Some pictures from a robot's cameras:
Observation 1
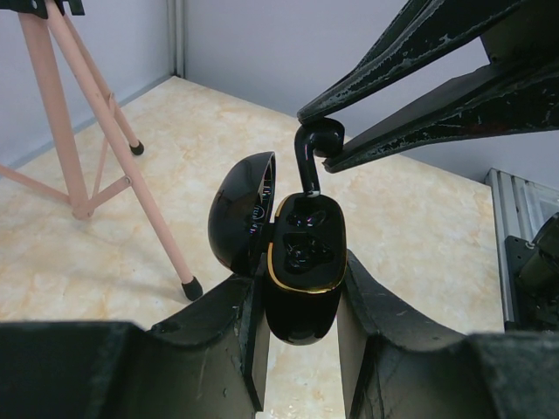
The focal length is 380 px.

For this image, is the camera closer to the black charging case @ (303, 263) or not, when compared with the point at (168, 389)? no
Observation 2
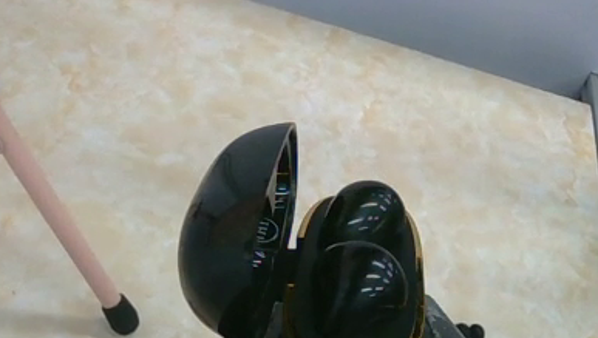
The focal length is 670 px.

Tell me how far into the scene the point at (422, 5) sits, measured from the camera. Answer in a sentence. I'd estimate 84.1 centimeters.
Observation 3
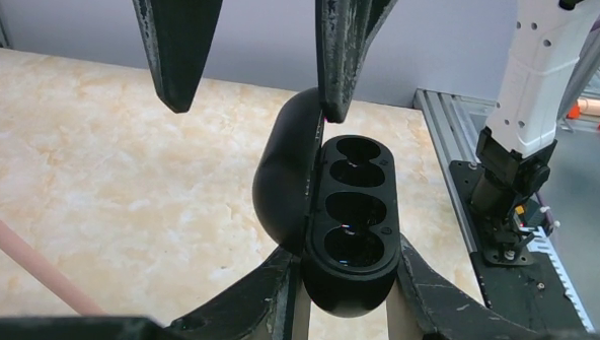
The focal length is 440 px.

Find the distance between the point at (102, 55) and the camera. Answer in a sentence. It's about 80.5 centimeters away.
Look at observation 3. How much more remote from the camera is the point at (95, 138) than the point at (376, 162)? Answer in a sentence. That's about 48.4 centimeters.
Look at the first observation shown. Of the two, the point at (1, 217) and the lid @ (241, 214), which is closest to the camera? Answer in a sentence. Pretty sure it's the lid @ (241, 214).
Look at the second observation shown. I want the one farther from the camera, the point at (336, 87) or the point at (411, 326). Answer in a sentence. My answer is the point at (336, 87).
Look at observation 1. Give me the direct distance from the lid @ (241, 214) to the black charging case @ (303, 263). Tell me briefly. ~2.3 centimeters
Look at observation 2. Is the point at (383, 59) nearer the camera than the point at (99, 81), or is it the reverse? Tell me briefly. Should be the point at (99, 81).
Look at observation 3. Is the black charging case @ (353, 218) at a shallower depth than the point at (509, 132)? yes
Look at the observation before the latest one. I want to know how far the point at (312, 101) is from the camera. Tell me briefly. 69.9 centimeters or so.
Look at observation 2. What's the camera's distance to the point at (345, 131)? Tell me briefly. Roughly 67.1 centimeters from the viewpoint.
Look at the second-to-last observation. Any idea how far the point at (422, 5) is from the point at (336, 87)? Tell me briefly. roughly 20.0 centimeters
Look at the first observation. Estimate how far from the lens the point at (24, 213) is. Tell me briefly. About 50.1 centimeters.
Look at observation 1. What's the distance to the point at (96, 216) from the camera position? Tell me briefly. About 51.4 centimeters.
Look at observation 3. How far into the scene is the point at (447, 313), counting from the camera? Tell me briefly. 7.7 centimeters.
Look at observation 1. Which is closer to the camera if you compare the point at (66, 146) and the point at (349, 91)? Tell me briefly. The point at (349, 91).
